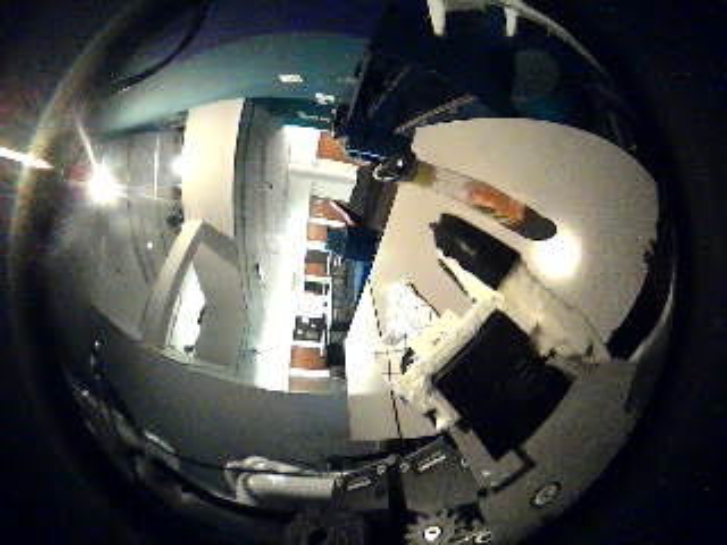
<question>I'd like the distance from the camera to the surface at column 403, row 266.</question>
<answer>~638 mm</answer>
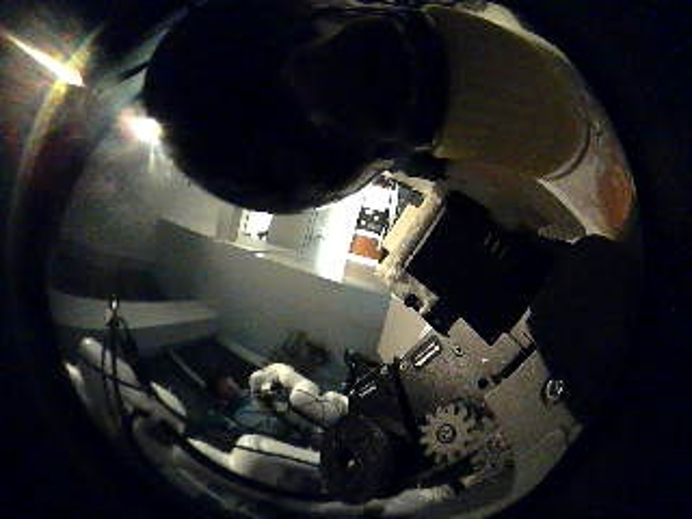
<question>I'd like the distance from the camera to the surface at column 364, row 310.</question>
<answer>~2282 mm</answer>
